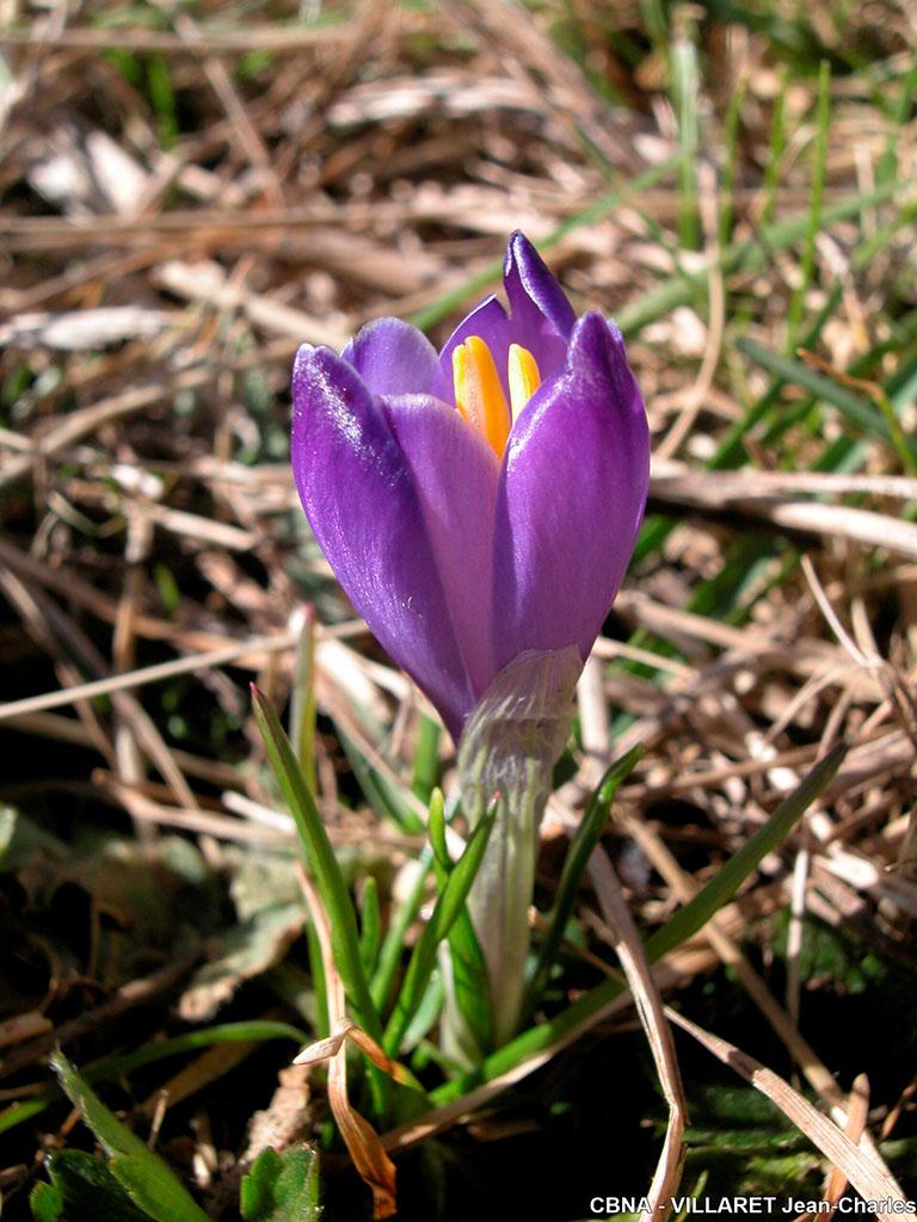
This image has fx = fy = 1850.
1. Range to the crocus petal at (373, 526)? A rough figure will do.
About 14 cm.
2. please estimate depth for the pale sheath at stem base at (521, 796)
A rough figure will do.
17 cm from the camera.
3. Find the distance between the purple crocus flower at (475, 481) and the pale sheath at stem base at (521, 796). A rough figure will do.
Estimated: 3 cm.
